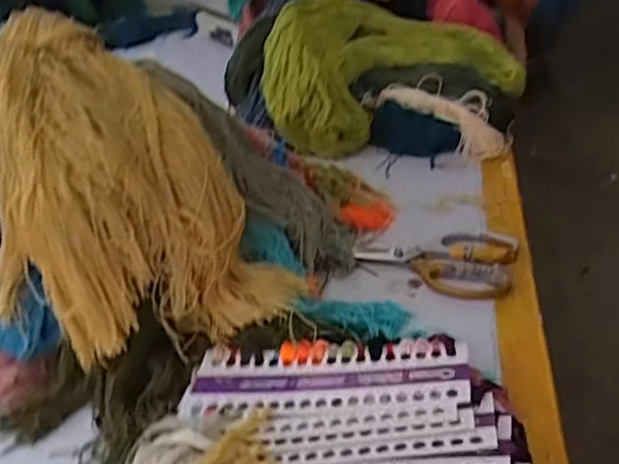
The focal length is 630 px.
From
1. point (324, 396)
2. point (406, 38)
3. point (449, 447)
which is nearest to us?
point (449, 447)

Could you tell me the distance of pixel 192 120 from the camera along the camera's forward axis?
0.605 meters

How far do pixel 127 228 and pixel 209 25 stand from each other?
108.7 centimetres

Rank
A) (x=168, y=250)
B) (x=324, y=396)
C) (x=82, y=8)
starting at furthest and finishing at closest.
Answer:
1. (x=82, y=8)
2. (x=168, y=250)
3. (x=324, y=396)

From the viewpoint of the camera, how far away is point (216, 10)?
4.736ft

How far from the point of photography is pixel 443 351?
1.770 feet

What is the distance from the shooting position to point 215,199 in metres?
0.593

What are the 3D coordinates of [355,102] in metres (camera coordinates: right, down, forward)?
(0.071, -0.197, 0.972)

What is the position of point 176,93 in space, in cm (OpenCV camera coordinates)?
(-12.5, -13.2, 62.5)

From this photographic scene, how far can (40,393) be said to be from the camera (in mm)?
607

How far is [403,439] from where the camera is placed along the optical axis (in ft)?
1.464

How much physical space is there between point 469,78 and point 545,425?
2.216 feet

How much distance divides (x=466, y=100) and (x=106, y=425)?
2.171ft

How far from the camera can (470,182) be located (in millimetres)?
868

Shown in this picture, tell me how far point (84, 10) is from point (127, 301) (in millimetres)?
1220

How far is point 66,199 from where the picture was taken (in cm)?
53.0

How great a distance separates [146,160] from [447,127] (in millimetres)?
505

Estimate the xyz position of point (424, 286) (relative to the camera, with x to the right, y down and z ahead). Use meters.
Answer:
(0.124, 0.059, 0.668)

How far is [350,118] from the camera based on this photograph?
3.154 feet

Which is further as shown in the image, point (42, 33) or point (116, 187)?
point (42, 33)

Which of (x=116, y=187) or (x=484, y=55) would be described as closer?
(x=116, y=187)

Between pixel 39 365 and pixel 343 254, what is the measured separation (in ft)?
1.082

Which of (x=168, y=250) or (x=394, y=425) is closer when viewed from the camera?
(x=394, y=425)
